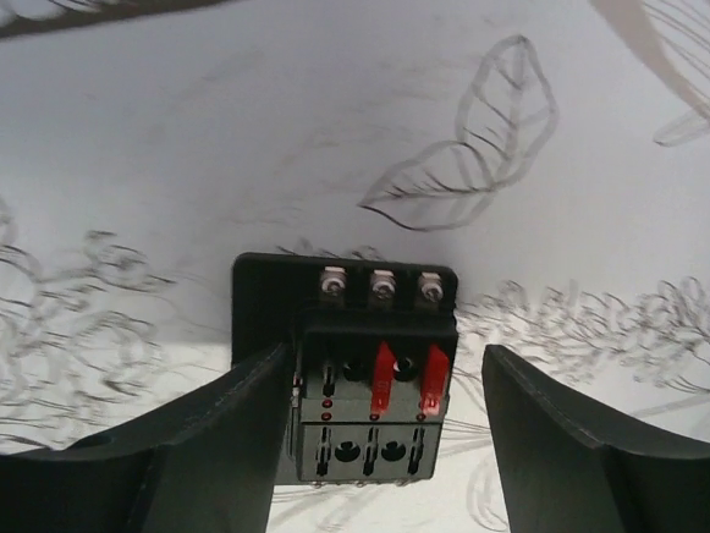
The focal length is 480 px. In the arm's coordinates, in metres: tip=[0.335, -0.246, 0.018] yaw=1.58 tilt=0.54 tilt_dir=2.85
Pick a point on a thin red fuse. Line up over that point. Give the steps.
Thin red fuse: pixel (438, 363)
Spot straight below the gripper: (371, 352)
Gap right in the picture ≈ 0.018 m
Gap up in the picture ≈ 0.001 m
Picture right, in the arm's axes = (cos(yaw), sin(yaw)) = (cos(1.58), sin(1.58)) = (-0.009, 1.000)
Picture up, in the arm's axes = (-sin(yaw), cos(yaw)) = (-1.000, -0.009)
Move = gap right · picture right + gap up · picture up = 0.018 · (-0.009, 1.000) + 0.001 · (-1.000, -0.009) = (-0.001, 0.018) m
New position = tip + move = (0.335, -0.246) + (-0.001, 0.018) = (0.334, -0.228) m
Length of the move = √((-0.001)² + 0.018²) = 0.018 m
Already lined up (within 0.02 m)? 0.018 < 0.02, so yes
